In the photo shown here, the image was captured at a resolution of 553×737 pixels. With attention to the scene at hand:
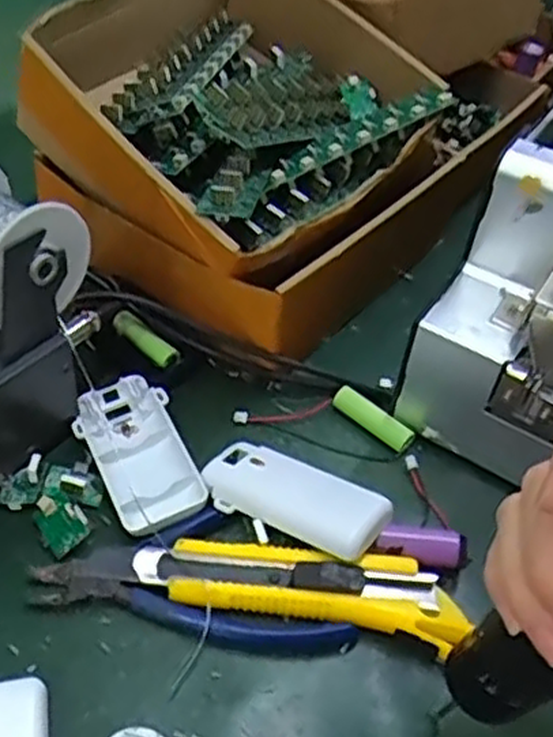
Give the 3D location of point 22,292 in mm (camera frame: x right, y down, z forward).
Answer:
(-116, -35, 360)

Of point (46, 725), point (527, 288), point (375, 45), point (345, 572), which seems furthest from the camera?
point (375, 45)

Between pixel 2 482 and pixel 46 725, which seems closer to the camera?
pixel 46 725

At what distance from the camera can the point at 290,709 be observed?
34.5cm

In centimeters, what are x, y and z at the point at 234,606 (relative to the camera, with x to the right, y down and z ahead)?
(-1.9, 10.9, 36.7)

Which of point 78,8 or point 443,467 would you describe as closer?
point 443,467

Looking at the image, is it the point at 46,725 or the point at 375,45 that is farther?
the point at 375,45

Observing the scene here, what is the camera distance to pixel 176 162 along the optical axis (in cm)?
45.8

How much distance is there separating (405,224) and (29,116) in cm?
25.1

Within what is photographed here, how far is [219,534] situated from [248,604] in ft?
0.135

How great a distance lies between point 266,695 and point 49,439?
173mm

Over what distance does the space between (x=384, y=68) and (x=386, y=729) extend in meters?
0.403

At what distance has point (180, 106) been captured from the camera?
17.89 inches

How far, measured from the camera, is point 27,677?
0.340 m

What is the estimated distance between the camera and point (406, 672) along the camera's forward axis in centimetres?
36.4

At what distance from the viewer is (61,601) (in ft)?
1.187

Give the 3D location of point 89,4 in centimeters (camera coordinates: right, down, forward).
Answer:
(-11.8, -22.8, 50.3)

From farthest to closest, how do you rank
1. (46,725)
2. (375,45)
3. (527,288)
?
(375,45) > (527,288) > (46,725)

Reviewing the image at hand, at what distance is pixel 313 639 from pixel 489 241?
8.45 inches

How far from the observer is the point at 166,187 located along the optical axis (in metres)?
0.429

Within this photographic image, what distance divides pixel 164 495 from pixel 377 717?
0.143m

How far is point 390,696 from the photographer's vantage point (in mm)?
353

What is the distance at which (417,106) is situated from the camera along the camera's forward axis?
486 mm
